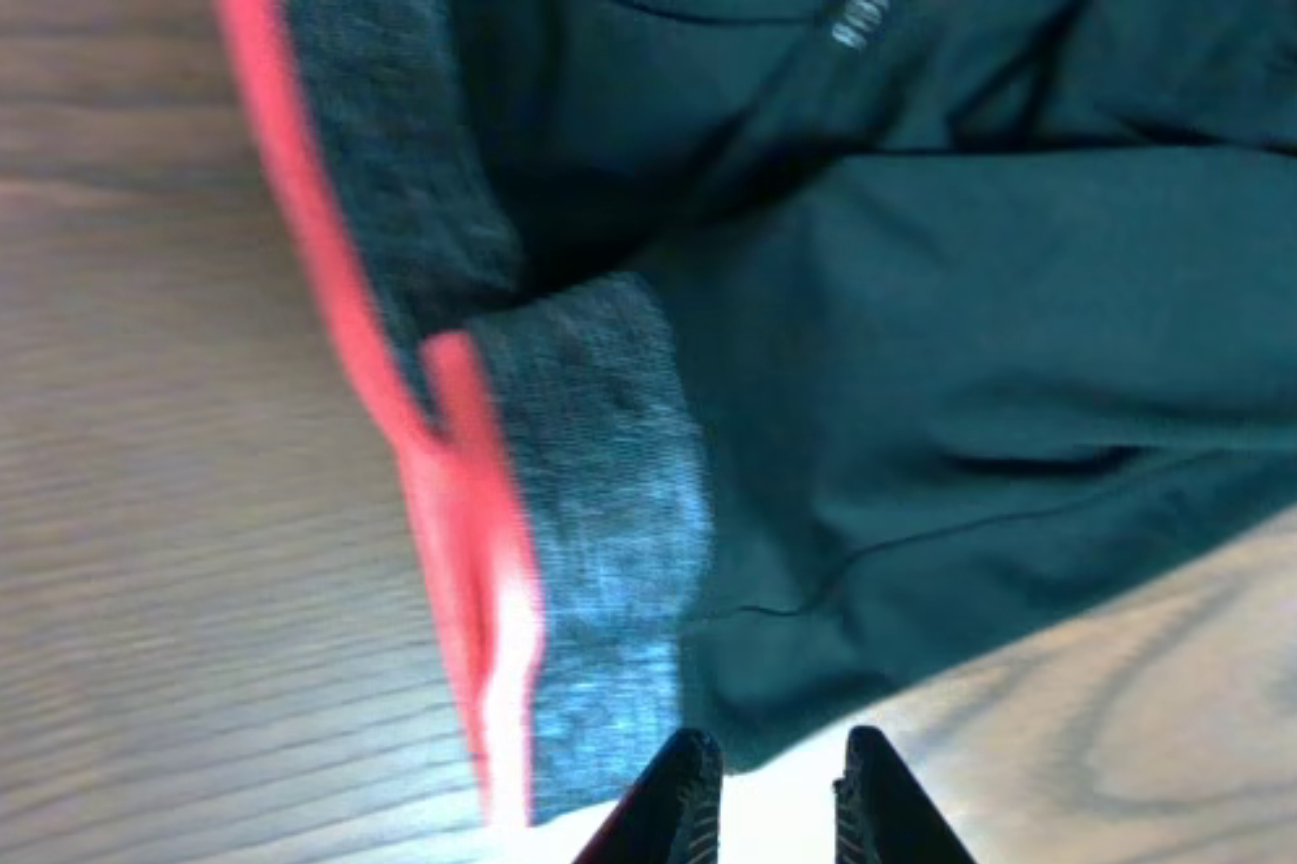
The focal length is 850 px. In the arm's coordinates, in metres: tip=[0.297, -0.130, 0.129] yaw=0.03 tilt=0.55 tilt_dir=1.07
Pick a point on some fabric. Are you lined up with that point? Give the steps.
Fabric: at (953, 291)
Going straight down, the gripper lands at: (607, 600)
Offset right in the picture ≈ 0.099 m
Offset up in the picture ≈ 0.089 m
Picture right, in the arm's axes = (cos(yaw), sin(yaw)) = (cos(0.03), sin(0.03)) = (1.000, 0.030)
Picture up, in the arm's axes = (-sin(yaw), cos(yaw)) = (-0.030, 1.000)
Move = offset right × picture right + offset up × picture up = 0.099 × (1.000, 0.030) + 0.089 × (-0.030, 1.000) = (0.096, 0.092) m
New position = tip + move = (0.297, -0.130) + (0.096, 0.092) = (0.393, -0.038) m
Distance to move = √(0.096² + 0.092²) = 0.133 m
Lined up (within 0.02 m)? 0.133 ≥ 0.02, so no
